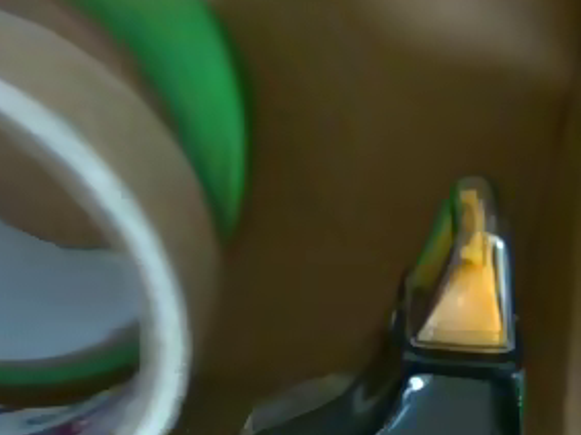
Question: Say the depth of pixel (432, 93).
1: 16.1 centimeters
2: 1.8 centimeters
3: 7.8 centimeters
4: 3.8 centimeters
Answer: 1

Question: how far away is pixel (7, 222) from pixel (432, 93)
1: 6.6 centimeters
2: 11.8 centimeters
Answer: 2

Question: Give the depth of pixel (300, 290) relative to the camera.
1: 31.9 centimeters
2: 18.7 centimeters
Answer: 2

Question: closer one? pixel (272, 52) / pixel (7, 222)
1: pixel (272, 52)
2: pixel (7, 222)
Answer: 1

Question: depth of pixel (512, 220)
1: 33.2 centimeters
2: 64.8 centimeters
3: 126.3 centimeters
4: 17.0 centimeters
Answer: 4

